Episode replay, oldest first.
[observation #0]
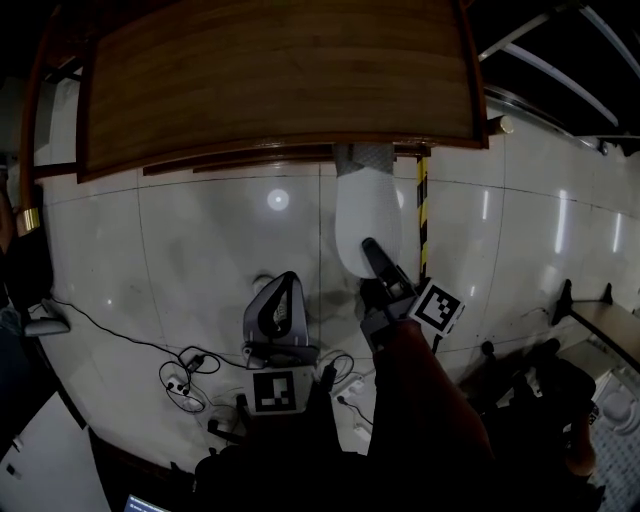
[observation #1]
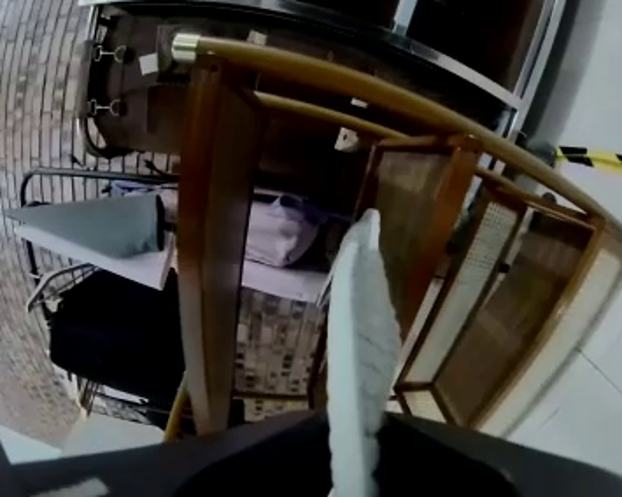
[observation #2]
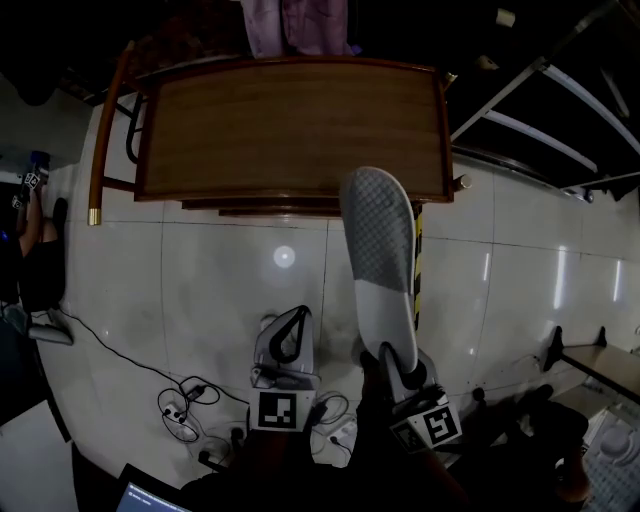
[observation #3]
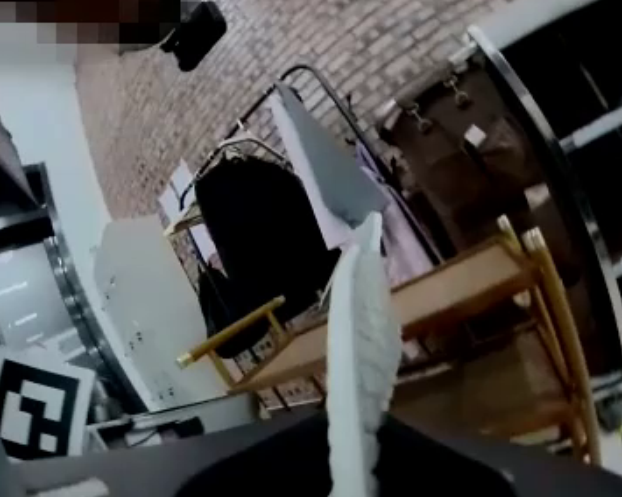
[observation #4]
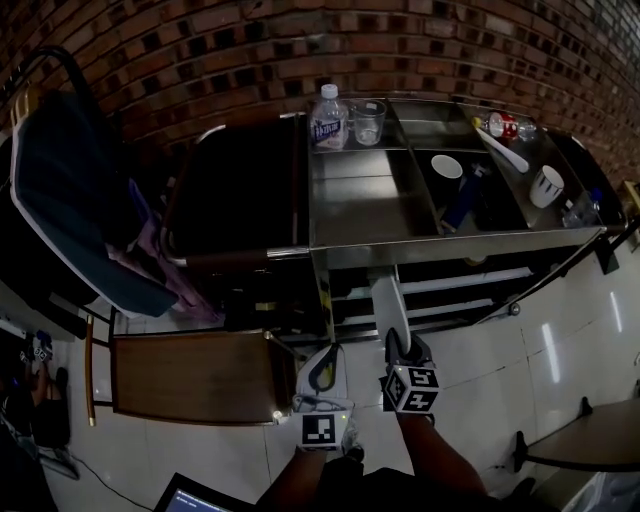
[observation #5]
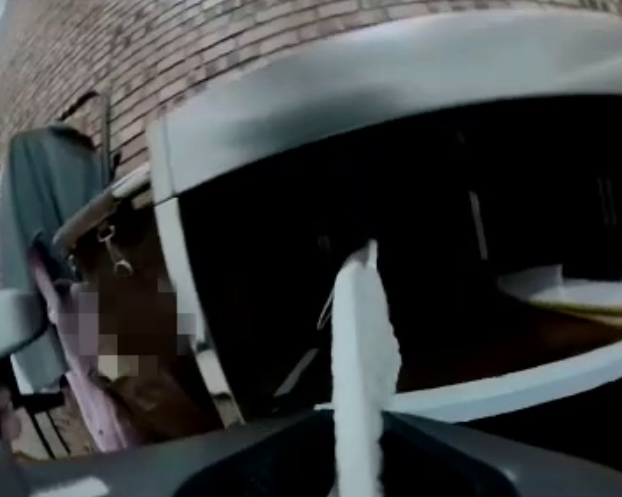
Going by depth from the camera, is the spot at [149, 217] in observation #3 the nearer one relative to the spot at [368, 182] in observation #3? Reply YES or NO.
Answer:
NO
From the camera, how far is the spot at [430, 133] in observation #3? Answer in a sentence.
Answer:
The scene depth at the spot at [430, 133] in observation #3 is 21.8 inches.
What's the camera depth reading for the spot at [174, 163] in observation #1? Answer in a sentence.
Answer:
The scene depth at the spot at [174, 163] in observation #1 is 34.7 inches.
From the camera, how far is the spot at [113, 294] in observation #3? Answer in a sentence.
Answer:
By my estimate, the spot at [113, 294] in observation #3 is 60.5 inches from the camera.
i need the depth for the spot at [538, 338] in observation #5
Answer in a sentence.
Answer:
The spot at [538, 338] in observation #5 sits 8.8 inches from the camera.
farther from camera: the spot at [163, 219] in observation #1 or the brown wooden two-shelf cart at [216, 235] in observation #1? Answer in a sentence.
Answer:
Of the spot at [163, 219] in observation #1 and the brown wooden two-shelf cart at [216, 235] in observation #1, the one sitting further away is the spot at [163, 219] in observation #1.
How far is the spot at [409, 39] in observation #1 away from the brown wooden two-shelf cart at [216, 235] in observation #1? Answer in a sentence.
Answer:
Between the spot at [409, 39] in observation #1 and the brown wooden two-shelf cart at [216, 235] in observation #1, the distance is 18.2 inches.
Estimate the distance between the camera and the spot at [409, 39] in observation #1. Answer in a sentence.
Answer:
Seen from the camera, the spot at [409, 39] in observation #1 lies at a depth of 15.3 inches.
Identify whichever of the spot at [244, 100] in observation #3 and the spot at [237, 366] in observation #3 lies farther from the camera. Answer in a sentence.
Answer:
Comparing how far the spot at [244, 100] in observation #3 and the spot at [237, 366] in observation #3 are from the camera, the farther is the spot at [237, 366] in observation #3.
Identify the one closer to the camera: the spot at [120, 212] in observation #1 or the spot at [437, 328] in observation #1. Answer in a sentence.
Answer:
Of the two, the spot at [120, 212] in observation #1 and the spot at [437, 328] in observation #1, the one nearest the camera is the spot at [120, 212] in observation #1.
